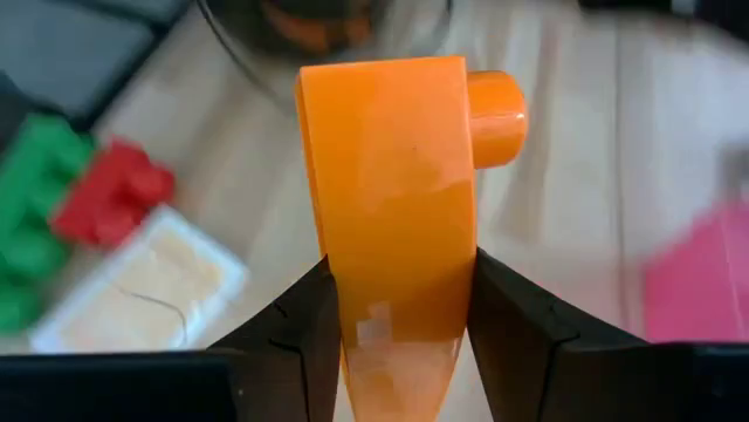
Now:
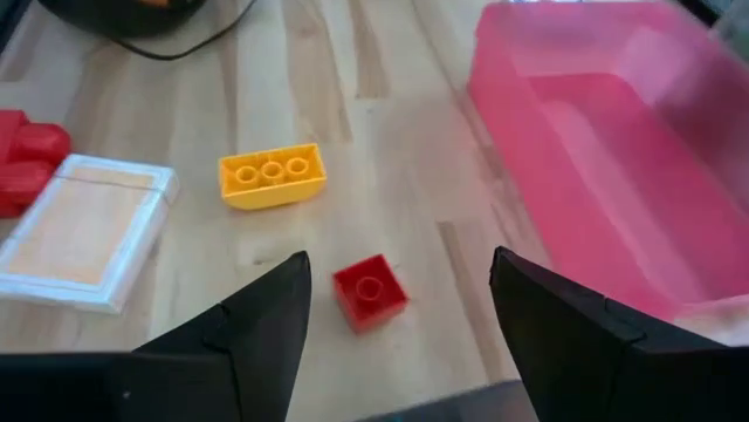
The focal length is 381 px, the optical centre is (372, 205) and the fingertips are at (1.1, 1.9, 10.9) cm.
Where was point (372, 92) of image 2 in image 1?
[518, 229]
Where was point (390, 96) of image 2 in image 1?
[537, 243]
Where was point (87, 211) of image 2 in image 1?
[151, 296]
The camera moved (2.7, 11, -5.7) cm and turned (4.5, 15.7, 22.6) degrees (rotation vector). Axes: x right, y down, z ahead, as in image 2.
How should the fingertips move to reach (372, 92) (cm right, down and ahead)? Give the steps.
Match in image 1: (518, 229)
Lens distortion: small
Corrected for the turn = (518, 229) rotated by (-4.5, -15.7, -22.6) degrees = (414, 221)
Parallax in y = 221 − 92 = 129 px
Pixels from centre = 221 − 205 = 16 px
Depth = (focal length × move down − pixels from centre × move ahead) / parallax = (381 × 11 − 16 × (-5.7)) / 129 = (4191 − (-91.2)) / 129 = 4282.2 / 129 = 33.2 cm
Right of the camera ≈ 0.0 cm
Down from the camera ≈ -10.0 cm
From the fingertips = (right, down, depth) − fingertips = (0.0, -10.0, 33.2) − (1.1, 1.9, 10.9) = (-1.1, -11.9, 22.3) cm
Between the fingers? no
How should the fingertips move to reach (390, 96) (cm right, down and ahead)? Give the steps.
Match in image 1: (537, 243)
Lens distortion: small
Corrected for the turn = (537, 243) rotated by (-4.5, -15.7, -22.6) degrees = (434, 226)
Parallax in y = 226 − 96 = 130 px
Pixels from centre = 226 − 205 = 21 px
Depth = (focal length × move down − pixels from centre × move ahead) / parallax = (381 × 11 − 21 × (-5.7)) / 130 = (4191 − (-119.7)) / 130 = 4310.7 / 130 = 33.2 cm
Right of the camera = (x − centre x) × depth / focal length = (390 − 372) × 33.2 / 381 = 1.6 cm
Down from the camera = (y − centre y) × depth / focal length = (96 − 205) × 33.2 / 381 = -9.5 cm
From the fingertips = (right, down, depth) − fingertips = (1.6, -9.5, 33.2) − (1.1, 1.9, 10.9) = (0.5, -11.4, 22.3) cm
Between the fingers? no
